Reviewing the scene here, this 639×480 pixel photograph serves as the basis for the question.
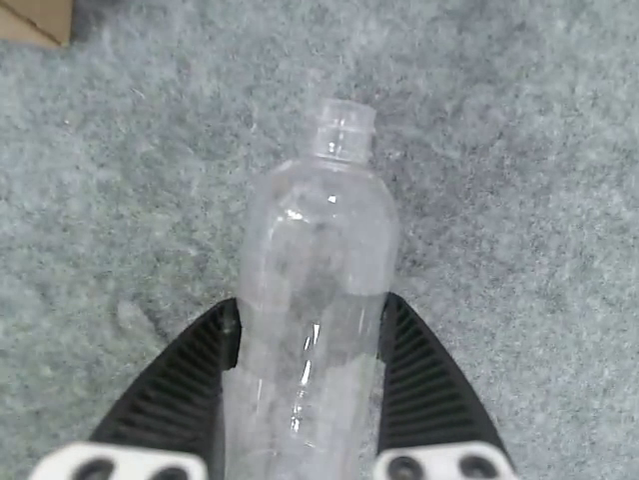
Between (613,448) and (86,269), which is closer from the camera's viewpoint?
(86,269)

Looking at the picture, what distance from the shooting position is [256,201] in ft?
0.54

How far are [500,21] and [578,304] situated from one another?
0.424 ft

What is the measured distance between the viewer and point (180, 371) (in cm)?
10.2

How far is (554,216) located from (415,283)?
0.07 meters

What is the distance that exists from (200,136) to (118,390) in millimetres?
102

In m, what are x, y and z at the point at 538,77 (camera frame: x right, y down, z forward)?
(0.086, -0.067, 0.185)

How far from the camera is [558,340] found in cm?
21.1

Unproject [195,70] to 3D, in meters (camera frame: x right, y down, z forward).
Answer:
(-0.047, -0.060, 0.159)

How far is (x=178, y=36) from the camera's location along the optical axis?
15.6 cm

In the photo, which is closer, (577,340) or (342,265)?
(342,265)

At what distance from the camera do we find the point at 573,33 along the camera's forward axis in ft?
0.61

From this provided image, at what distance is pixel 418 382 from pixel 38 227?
14.0cm

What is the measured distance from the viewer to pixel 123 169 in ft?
0.53

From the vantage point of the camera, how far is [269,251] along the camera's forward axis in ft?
0.50

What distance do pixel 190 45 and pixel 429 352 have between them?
0.423 feet

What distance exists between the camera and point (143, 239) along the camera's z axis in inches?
6.55

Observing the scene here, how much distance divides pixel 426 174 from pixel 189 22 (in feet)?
0.34

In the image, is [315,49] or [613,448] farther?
[613,448]

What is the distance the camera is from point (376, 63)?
171 mm

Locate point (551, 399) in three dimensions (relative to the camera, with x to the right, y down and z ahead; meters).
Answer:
(0.107, 0.076, 0.216)
